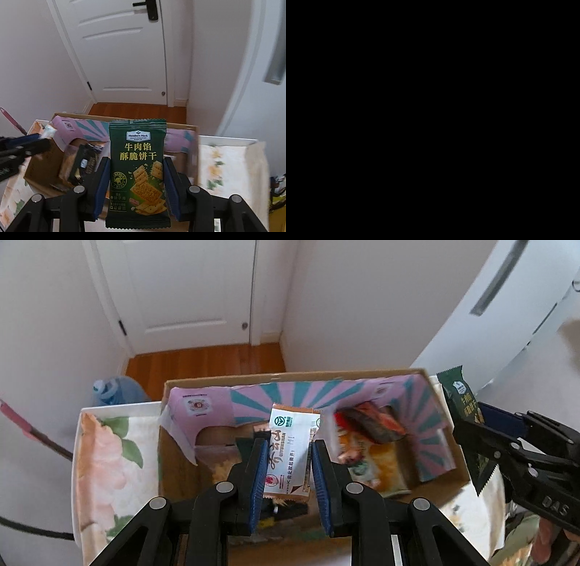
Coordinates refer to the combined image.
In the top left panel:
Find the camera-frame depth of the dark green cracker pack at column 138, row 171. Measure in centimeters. 10.3cm
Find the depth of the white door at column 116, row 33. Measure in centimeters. 91.9cm
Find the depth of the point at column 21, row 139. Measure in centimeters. 15.1cm
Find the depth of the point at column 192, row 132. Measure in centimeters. 23.8cm
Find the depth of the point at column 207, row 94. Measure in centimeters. 46.4cm
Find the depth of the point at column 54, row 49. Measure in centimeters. 90.1cm
